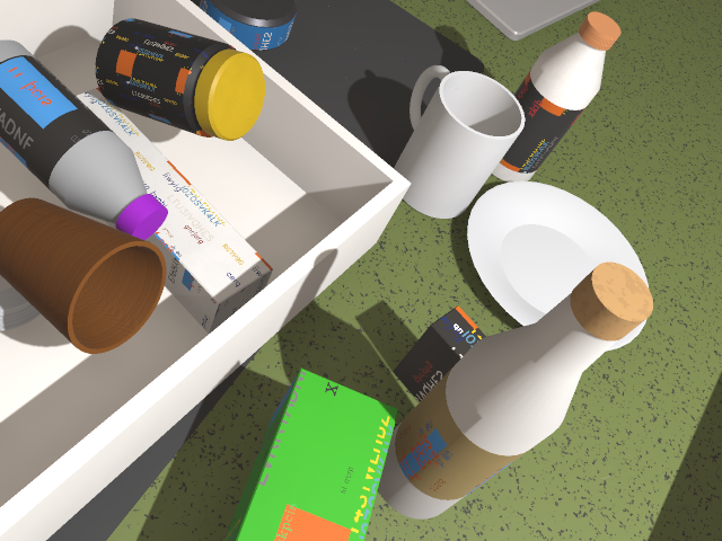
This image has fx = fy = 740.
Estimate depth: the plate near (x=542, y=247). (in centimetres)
65.2 centimeters
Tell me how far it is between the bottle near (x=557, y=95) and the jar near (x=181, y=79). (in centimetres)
31.1 centimeters
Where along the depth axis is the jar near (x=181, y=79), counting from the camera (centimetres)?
46.6 centimeters
